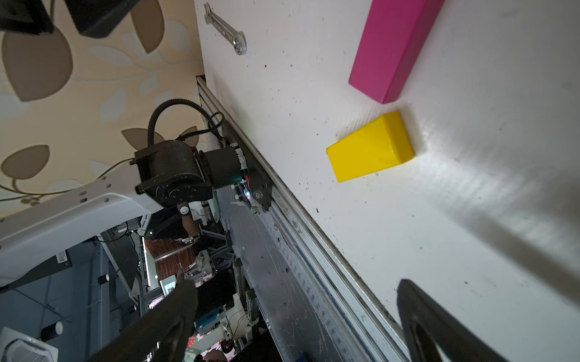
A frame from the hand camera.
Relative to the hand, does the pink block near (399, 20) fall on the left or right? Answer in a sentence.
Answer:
It's right for the pink block near (399, 20).
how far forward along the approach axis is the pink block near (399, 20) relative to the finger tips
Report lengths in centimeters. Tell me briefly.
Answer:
5.1 cm or so.
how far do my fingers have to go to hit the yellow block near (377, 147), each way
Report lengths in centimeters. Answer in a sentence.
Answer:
Go 4.8 cm to the right, 4.9 cm up and 5.2 cm forward.
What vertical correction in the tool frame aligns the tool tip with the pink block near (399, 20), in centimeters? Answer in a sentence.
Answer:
It's 10.6 cm up.
